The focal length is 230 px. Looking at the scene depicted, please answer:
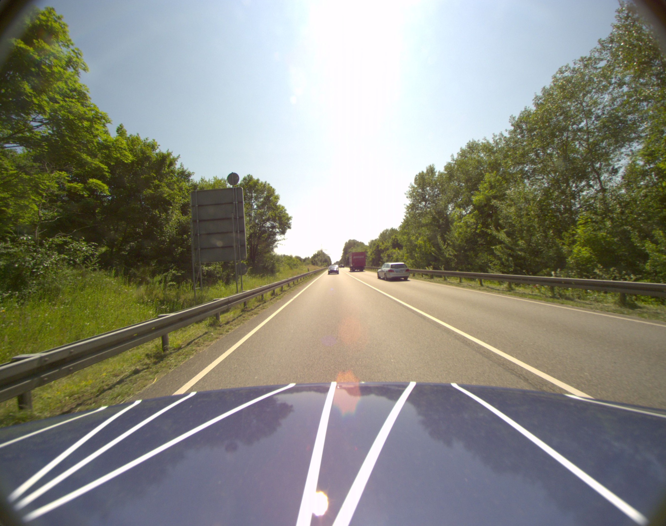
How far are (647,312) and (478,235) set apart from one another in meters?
15.0

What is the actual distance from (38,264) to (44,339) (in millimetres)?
3435

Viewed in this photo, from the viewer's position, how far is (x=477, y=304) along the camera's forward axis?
8.75m

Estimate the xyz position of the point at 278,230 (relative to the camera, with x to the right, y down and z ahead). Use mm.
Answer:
(-7051, -4412, 29692)

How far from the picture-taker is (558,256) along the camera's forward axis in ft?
38.4

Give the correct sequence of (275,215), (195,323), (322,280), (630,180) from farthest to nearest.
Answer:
(275,215) → (322,280) → (630,180) → (195,323)

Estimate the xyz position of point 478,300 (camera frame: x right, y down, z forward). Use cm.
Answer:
(585, 142, 946)

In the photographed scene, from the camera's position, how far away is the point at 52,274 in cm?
692

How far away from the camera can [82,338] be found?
209 inches

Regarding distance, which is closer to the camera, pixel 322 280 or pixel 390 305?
pixel 390 305

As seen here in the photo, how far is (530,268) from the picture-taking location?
1294 cm

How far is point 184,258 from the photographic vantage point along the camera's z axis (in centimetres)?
1195

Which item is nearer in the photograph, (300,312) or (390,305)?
(300,312)

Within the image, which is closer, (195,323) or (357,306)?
(195,323)

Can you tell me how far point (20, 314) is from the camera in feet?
18.4

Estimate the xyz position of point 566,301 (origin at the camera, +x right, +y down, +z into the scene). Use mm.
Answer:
(7616, 1177, 7676)

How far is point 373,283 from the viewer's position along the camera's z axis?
18170 mm

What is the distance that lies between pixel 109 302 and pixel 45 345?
2805 millimetres

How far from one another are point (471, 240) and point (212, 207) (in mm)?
20374

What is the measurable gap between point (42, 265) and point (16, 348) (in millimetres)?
2896

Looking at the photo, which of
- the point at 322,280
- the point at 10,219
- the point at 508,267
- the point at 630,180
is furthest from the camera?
the point at 322,280

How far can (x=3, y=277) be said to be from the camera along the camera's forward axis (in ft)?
19.6

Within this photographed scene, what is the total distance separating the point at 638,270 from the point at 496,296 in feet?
18.8
